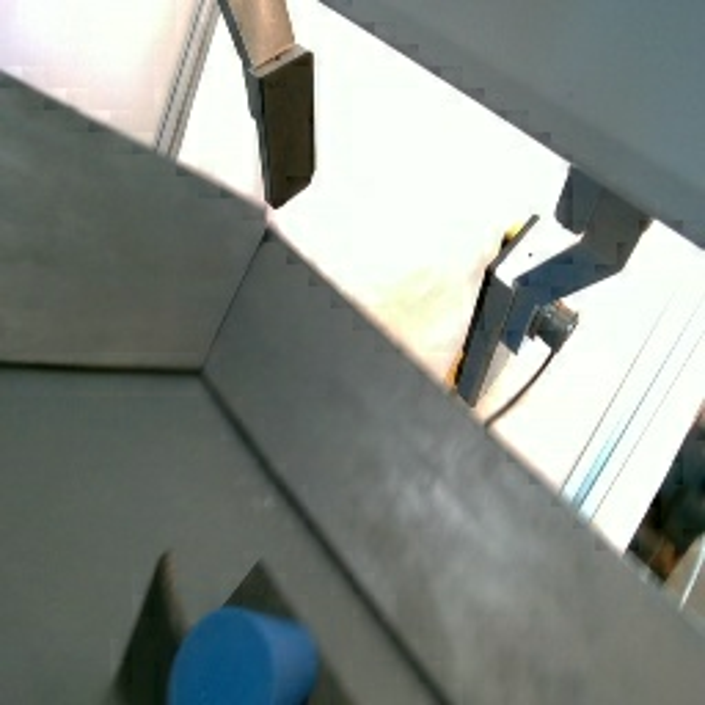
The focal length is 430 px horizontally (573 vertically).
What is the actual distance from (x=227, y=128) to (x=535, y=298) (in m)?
0.91

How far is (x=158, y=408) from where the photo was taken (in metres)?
0.46

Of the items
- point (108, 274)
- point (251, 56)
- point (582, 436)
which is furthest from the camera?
point (582, 436)

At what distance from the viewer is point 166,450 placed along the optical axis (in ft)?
1.39

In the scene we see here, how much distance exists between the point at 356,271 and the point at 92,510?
0.46 m

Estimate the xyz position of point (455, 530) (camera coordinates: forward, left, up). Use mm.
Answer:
(441, -114, -134)

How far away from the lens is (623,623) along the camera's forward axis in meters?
0.39

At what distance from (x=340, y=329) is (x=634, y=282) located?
0.36m

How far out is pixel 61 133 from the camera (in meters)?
0.43

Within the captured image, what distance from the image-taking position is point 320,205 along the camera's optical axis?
735 millimetres

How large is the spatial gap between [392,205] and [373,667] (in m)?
0.49

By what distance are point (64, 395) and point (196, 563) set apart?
0.18 metres

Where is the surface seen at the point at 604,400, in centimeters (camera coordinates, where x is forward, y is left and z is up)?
(52.0, -31.7, -4.1)

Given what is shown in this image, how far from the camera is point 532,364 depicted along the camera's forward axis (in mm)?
571

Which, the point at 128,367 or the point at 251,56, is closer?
the point at 251,56

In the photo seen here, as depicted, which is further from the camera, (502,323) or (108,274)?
(108,274)

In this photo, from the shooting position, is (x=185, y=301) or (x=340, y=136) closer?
(x=185, y=301)

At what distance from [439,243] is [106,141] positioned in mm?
434

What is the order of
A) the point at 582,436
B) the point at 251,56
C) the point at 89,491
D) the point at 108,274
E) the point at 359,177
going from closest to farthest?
the point at 251,56
the point at 89,491
the point at 108,274
the point at 582,436
the point at 359,177

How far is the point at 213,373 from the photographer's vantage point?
1.820 ft

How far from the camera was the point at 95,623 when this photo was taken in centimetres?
26.9

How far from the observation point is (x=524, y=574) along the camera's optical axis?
0.42m

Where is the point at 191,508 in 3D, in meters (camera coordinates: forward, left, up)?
(0.386, 0.137, -0.103)
